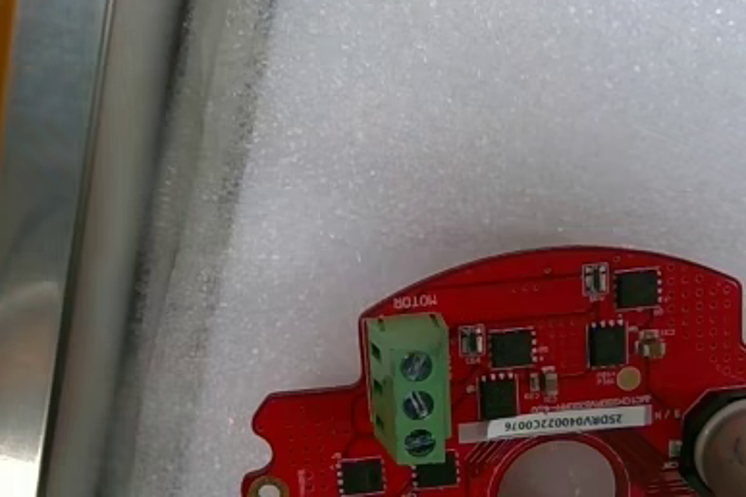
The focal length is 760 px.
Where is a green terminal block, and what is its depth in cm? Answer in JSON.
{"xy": [409, 368], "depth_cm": 10.4}
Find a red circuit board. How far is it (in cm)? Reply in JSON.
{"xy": [692, 334], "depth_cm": 11.5}
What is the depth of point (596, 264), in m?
0.11
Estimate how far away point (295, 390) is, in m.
0.12
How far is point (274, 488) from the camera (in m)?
0.12
